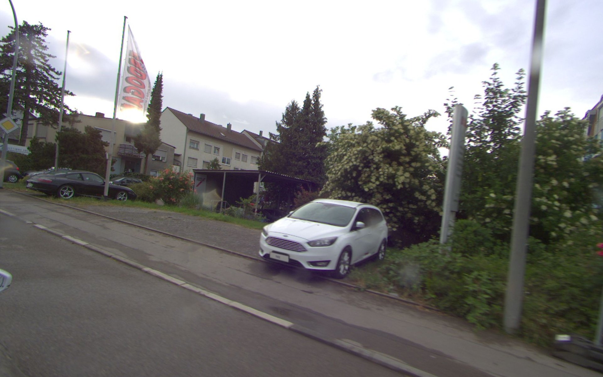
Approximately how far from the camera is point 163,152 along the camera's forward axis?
3919 cm

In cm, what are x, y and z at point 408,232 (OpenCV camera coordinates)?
(421, 135, 1242)

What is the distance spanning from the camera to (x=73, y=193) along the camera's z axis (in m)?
13.5

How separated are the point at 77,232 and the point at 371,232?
7.00 m

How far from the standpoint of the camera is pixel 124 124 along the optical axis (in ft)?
113

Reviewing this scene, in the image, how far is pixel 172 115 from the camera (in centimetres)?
4848

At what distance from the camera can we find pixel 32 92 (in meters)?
25.3

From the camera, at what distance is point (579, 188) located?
7541 millimetres

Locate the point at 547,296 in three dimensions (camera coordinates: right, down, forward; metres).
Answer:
(3.53, 1.38, 4.46)

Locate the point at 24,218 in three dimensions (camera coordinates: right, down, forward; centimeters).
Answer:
(-761, 56, 847)

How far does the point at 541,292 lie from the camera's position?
4664 millimetres

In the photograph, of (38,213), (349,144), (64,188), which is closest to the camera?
(38,213)

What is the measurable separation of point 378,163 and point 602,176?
5.74 meters

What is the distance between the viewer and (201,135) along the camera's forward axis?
49.1 metres

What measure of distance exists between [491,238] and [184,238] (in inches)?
308

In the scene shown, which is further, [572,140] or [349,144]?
[349,144]

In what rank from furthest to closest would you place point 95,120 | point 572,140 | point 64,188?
point 95,120 → point 64,188 → point 572,140

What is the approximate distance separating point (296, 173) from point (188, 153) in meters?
24.5

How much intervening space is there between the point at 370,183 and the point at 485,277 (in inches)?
262

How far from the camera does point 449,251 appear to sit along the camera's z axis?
21.3 feet

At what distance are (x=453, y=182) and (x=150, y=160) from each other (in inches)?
1512

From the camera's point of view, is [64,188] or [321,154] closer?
[64,188]

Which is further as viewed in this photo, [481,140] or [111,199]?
[111,199]
